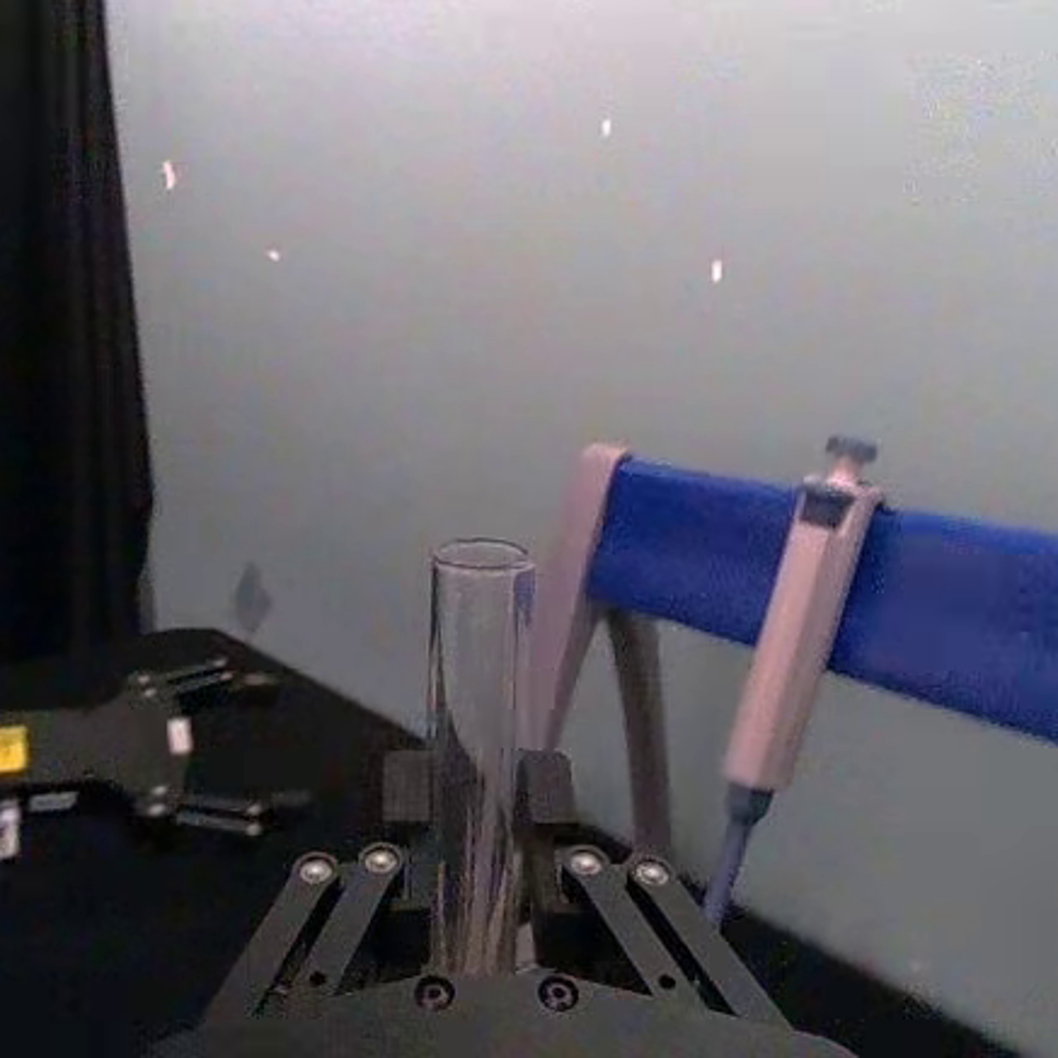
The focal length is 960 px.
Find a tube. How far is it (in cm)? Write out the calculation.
Location: (483, 579)
Edges: (431, 756), (513, 758)
Size in the image = sqrt((513 - 431)^2 + (758 - 756)^2) = 82 px
Actual size: about 1.2 cm
Distance from the camera = focal length * actual size / size in the image = 960 * 1.2 / 82 = 14.0 cm
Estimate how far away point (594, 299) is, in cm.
58.4
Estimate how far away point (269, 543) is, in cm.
88.8
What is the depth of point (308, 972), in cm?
11.4
